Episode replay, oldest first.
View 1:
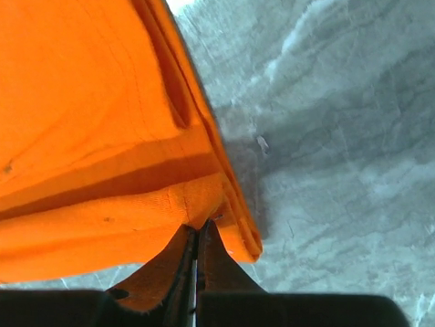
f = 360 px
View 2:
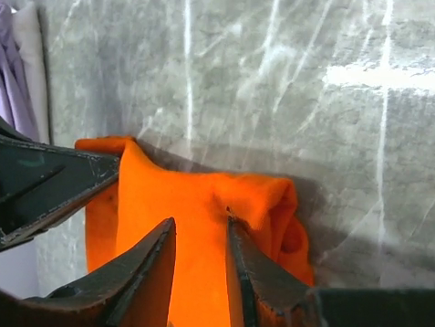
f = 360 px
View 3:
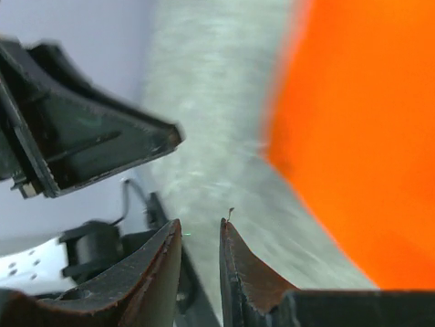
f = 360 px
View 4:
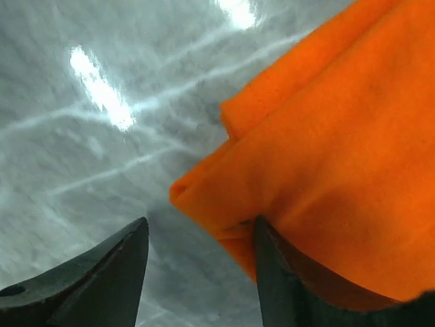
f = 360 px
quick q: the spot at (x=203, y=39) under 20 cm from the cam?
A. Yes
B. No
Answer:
A. Yes
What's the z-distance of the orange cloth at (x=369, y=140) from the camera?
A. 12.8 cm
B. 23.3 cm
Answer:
A. 12.8 cm
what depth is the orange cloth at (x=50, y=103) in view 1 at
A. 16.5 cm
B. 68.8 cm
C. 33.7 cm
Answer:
A. 16.5 cm
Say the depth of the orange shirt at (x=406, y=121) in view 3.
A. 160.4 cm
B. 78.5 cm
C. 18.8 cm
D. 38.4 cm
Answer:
C. 18.8 cm
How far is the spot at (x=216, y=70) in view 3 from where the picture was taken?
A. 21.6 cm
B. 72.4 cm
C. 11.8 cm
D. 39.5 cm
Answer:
D. 39.5 cm
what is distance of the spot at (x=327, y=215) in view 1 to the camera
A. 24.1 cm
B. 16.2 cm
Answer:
B. 16.2 cm
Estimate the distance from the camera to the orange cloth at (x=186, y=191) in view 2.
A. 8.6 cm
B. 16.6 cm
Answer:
B. 16.6 cm
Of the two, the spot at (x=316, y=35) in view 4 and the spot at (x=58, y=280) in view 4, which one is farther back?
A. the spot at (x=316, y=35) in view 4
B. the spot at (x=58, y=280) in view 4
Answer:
A. the spot at (x=316, y=35) in view 4
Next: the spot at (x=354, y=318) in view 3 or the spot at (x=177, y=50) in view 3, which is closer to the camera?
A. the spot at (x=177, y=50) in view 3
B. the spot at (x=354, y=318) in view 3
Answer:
B. the spot at (x=354, y=318) in view 3
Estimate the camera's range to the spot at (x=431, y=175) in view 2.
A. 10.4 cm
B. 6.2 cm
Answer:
A. 10.4 cm
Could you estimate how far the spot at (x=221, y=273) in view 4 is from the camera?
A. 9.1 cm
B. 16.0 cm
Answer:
B. 16.0 cm
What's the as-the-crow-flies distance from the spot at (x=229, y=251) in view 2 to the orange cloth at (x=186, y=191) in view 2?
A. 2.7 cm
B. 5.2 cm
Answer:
B. 5.2 cm
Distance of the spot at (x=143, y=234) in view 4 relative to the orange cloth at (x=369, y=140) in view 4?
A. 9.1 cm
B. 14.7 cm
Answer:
A. 9.1 cm
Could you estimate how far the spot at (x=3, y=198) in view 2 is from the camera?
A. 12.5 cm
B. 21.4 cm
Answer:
B. 21.4 cm
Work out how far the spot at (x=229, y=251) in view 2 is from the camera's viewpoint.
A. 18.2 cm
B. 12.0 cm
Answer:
B. 12.0 cm
